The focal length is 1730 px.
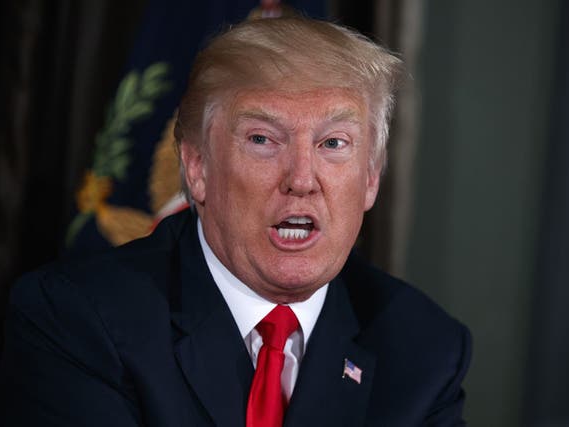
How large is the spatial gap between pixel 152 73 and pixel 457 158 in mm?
2198

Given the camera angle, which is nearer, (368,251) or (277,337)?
(277,337)

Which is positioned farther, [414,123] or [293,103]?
[414,123]

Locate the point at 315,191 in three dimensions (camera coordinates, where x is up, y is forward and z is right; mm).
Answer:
(43, 3381, 61)

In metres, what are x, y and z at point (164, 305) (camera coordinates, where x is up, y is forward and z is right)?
(-0.19, 3.53, -0.25)

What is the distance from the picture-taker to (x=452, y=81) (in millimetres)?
7629

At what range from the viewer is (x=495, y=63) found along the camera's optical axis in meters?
7.66

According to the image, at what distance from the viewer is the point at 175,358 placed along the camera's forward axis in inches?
136

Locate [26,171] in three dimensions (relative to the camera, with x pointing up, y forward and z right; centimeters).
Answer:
(14, 582, -87)

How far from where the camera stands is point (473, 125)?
7679 millimetres

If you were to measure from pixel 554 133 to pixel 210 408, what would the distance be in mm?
4205

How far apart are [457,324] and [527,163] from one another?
12.3 ft

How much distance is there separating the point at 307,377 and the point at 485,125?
13.8 ft

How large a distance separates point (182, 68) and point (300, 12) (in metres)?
0.47

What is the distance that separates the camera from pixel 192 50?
5.92 metres

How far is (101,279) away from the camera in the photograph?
11.5 ft

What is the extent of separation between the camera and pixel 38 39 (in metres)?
5.79

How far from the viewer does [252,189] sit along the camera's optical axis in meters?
3.41

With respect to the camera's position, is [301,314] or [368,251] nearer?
[301,314]

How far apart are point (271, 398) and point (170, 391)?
0.86ft

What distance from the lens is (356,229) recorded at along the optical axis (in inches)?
142
